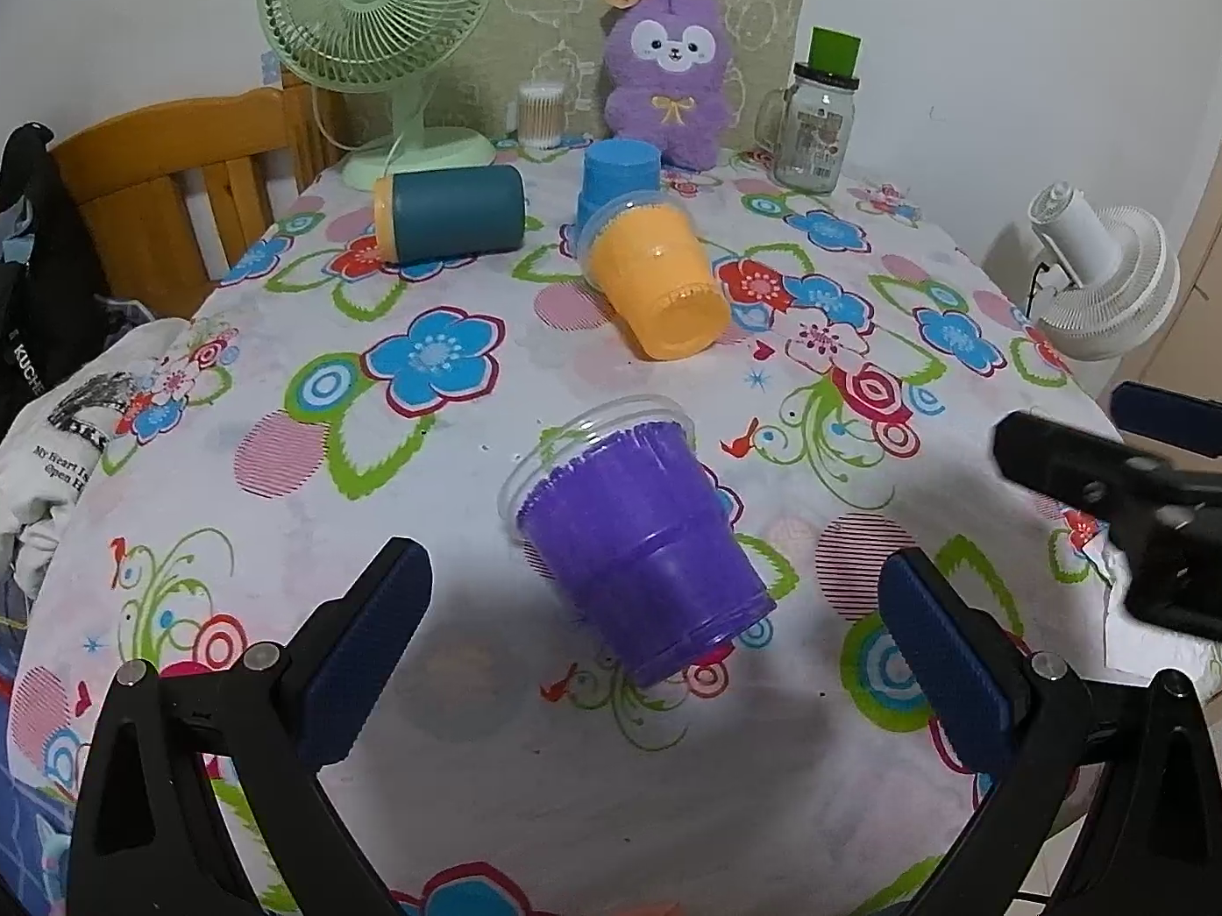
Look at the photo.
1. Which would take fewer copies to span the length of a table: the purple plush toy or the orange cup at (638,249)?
The purple plush toy
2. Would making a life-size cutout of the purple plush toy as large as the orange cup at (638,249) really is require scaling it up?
No
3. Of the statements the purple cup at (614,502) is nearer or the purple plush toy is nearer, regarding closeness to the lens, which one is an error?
The purple plush toy is nearer
